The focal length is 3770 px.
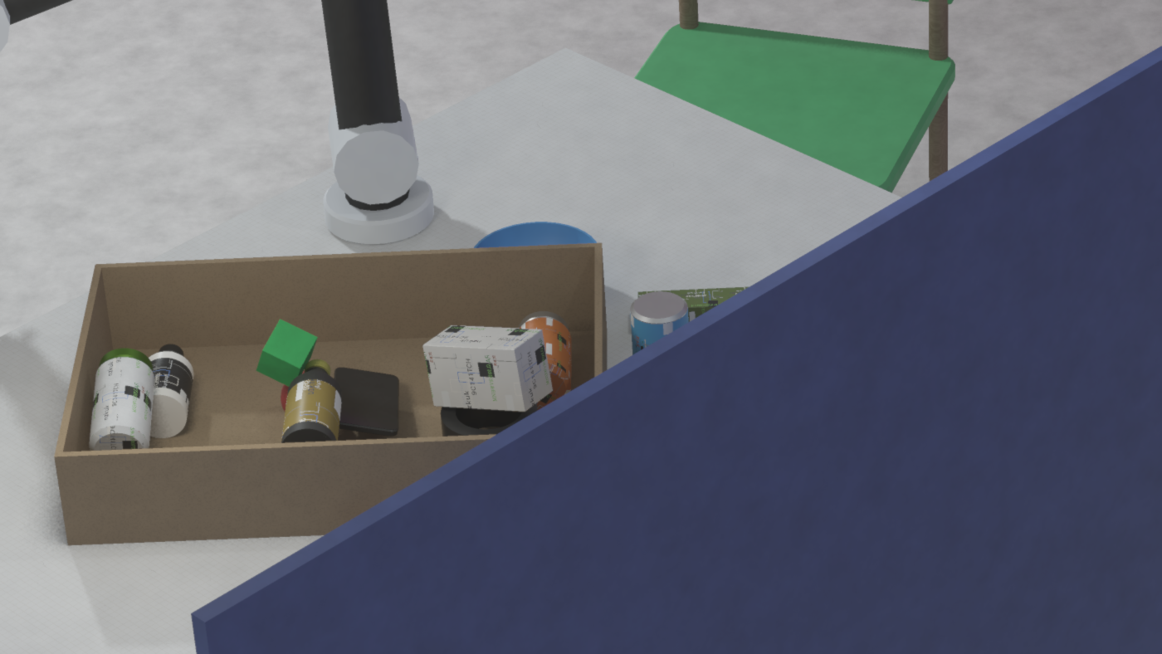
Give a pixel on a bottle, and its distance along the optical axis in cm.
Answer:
(170, 391), 432.1 cm

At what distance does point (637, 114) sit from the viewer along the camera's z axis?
4928 millimetres

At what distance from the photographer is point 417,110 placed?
632.8 cm

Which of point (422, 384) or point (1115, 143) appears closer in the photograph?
point (1115, 143)

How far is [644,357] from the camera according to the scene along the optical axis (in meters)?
3.69

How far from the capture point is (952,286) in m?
4.01

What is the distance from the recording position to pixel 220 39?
21.583 feet

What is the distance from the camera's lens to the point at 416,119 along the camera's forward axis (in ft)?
20.68

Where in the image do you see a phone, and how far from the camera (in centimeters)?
[368, 401], 430.9 centimeters

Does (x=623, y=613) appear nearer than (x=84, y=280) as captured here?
Yes

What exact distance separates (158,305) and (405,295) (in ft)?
0.97

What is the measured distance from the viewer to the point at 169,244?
600.3 centimetres

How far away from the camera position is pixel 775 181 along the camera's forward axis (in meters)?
4.77

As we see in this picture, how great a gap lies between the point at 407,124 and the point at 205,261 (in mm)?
364

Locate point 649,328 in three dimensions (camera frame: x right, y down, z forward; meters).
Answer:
(0.078, 0.001, 4.288)

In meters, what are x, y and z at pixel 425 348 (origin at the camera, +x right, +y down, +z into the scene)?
(-0.176, 0.025, 4.247)

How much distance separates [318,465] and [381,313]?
1.305 feet

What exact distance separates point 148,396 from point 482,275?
44.2cm

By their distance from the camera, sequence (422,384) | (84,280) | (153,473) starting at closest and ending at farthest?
(153,473)
(422,384)
(84,280)
